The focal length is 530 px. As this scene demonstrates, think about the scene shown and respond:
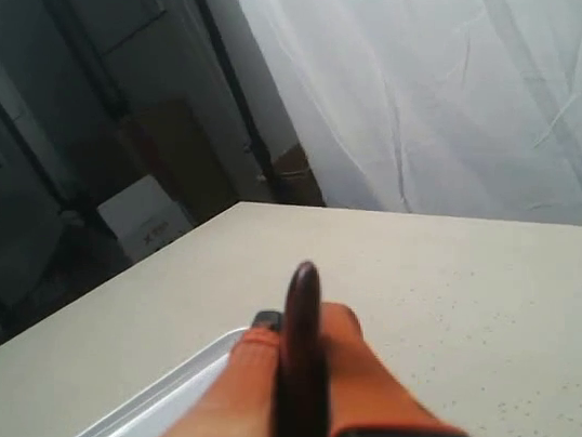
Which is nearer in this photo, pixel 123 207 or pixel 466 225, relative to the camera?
pixel 466 225

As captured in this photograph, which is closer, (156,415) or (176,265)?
(156,415)

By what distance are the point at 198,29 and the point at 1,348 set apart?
102.1cm

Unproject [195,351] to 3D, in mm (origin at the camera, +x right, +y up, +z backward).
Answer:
(-90, -124, -504)

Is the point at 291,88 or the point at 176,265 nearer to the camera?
the point at 176,265

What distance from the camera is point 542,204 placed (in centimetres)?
60.9

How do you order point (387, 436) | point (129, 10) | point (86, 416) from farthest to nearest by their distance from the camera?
1. point (129, 10)
2. point (86, 416)
3. point (387, 436)

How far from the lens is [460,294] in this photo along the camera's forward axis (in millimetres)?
412

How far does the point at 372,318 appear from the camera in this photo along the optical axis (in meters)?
0.432

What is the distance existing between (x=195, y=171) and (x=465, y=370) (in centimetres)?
153.2

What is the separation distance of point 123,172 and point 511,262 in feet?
5.114

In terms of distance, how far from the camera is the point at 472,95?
23.78 inches

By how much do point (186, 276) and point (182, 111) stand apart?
1184 millimetres

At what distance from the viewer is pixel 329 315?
0.364 feet

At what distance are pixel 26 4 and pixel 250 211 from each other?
73.35 inches

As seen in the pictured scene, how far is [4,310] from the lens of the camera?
1.425 metres

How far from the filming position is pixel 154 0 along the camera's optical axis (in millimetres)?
1571

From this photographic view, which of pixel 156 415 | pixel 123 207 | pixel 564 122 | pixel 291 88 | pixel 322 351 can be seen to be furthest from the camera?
pixel 123 207

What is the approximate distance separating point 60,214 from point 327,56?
1.249 metres

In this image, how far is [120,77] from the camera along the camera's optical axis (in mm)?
2051

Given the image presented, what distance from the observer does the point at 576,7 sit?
0.469 meters

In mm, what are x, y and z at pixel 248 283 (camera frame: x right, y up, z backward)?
(-48, -73, -597)

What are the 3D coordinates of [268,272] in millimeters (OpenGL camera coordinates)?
(-25, -60, -602)
